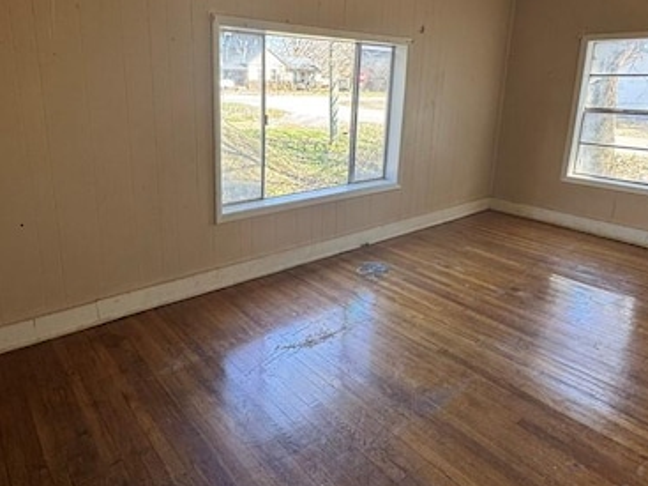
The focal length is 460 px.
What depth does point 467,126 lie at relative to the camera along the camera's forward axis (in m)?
4.89

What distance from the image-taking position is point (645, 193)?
441 centimetres

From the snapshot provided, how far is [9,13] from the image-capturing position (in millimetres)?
1980

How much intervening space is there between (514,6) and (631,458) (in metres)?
4.51

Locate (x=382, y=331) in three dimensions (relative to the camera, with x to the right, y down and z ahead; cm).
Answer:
(33, 50, 284)

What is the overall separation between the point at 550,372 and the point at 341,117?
2.41 m

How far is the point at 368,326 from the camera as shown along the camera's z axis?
2.88 metres

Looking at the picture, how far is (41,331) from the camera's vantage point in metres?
2.53

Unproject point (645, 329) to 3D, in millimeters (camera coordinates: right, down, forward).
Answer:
(1949, 499, 3015)

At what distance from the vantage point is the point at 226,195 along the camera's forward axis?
10.6ft

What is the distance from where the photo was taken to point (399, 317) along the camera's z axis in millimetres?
3008

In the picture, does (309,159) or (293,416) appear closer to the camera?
(293,416)

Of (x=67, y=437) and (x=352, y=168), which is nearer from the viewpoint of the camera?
(x=67, y=437)

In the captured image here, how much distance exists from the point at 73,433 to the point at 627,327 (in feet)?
10.2

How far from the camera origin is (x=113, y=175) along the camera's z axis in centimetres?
255

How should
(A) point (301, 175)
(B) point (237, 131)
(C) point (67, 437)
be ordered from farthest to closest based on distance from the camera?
(A) point (301, 175) > (B) point (237, 131) > (C) point (67, 437)

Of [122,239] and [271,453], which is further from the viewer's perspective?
[122,239]

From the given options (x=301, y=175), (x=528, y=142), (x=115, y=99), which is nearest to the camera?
(x=115, y=99)

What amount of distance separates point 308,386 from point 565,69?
13.9 ft

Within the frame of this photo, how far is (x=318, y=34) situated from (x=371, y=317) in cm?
207

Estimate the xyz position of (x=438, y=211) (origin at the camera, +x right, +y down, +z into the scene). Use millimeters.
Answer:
(1199, -377, 4948)

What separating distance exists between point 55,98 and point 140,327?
139 centimetres

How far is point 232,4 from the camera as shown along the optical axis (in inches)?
107
